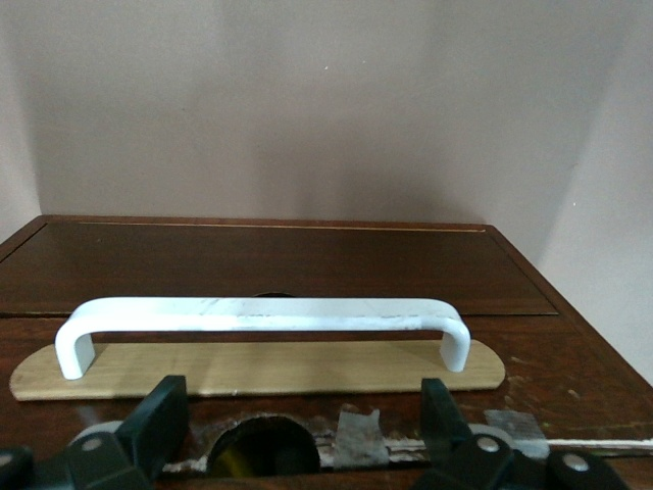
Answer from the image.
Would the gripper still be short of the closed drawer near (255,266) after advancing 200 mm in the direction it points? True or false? False.
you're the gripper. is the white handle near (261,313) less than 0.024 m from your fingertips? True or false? False.
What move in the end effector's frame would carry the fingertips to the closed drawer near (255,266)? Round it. 0.04 m left / 0.04 m up / 0.09 m forward.
